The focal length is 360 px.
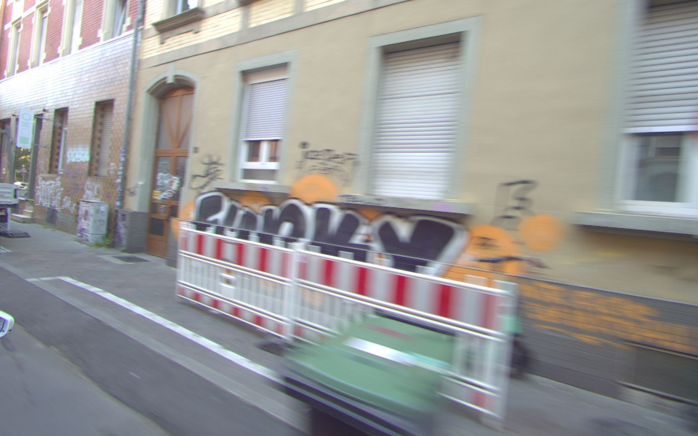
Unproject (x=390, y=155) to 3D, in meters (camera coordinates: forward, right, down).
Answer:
(5.12, 0.57, -1.00)

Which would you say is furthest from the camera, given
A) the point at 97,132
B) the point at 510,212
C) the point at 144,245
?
the point at 97,132

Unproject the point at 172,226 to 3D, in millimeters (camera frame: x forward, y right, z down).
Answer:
(7422, -3685, -21)

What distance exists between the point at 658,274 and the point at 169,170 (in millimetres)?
8843

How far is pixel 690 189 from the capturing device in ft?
11.3

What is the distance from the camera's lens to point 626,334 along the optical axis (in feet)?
10.9

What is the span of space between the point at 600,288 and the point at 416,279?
81.9 inches

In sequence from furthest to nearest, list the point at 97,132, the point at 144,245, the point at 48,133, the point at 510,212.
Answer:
the point at 48,133
the point at 97,132
the point at 144,245
the point at 510,212

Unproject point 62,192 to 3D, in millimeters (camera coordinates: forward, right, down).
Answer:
(10931, -8777, -1041)

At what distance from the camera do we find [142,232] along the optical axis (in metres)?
8.64

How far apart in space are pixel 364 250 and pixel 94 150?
9378mm

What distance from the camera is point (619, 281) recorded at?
3499 mm

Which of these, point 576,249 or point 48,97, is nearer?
point 576,249

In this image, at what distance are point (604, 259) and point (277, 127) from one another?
5.11 meters

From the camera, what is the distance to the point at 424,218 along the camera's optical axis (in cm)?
460

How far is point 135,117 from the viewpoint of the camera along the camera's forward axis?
28.7 feet

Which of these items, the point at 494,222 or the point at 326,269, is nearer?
the point at 326,269

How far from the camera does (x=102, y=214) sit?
8.90m

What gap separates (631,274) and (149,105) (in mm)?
9661

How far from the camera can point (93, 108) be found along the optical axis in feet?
32.7

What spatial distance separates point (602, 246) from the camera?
3.57 meters

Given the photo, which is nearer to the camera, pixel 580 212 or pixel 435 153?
pixel 580 212

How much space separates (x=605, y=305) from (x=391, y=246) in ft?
7.84
